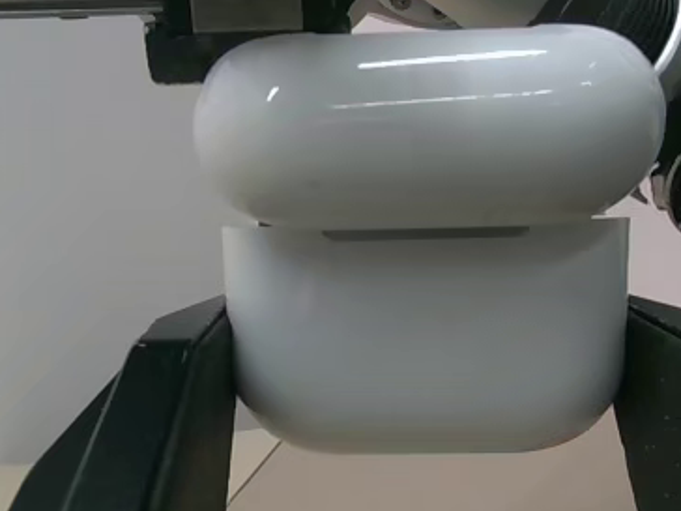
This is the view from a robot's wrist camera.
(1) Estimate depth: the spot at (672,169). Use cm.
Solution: It's 25.1 cm away.
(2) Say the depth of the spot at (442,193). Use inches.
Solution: I'd say 3.1 in.
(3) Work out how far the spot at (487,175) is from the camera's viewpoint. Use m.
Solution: It's about 0.077 m away.
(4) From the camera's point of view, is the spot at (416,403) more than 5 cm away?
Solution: Yes
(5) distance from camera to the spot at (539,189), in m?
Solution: The camera is 0.077 m from the spot at (539,189).
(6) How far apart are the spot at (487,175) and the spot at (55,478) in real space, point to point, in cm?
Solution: Straight line: 5.1 cm.
